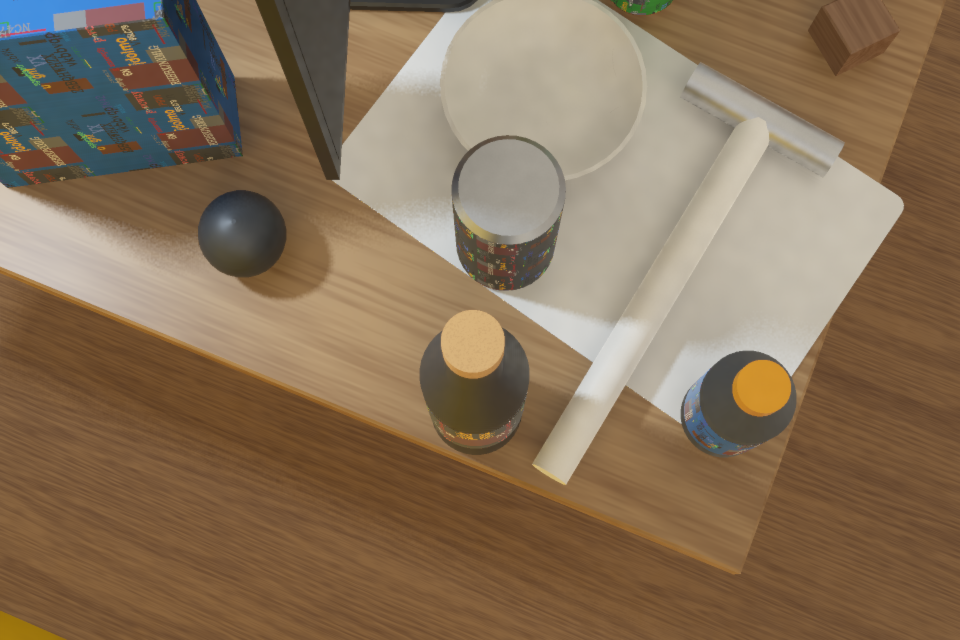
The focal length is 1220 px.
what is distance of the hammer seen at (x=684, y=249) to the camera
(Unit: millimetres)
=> The distance from the camera to the hammer seen at (x=684, y=249) is 791 millimetres.
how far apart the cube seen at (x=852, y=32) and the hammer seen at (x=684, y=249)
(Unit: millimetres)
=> The distance separating the cube seen at (x=852, y=32) and the hammer seen at (x=684, y=249) is roughly 186 millimetres.
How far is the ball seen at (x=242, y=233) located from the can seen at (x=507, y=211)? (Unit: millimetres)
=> The estimated distance from the can seen at (x=507, y=211) to the ball seen at (x=242, y=233) is 178 millimetres.
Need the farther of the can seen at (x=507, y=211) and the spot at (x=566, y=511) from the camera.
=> Between the can seen at (x=507, y=211) and the spot at (x=566, y=511), the greater distance from the camera belongs to the spot at (x=566, y=511).
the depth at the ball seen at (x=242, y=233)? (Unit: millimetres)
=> The distance between the lens and the ball seen at (x=242, y=233) is 765 millimetres.
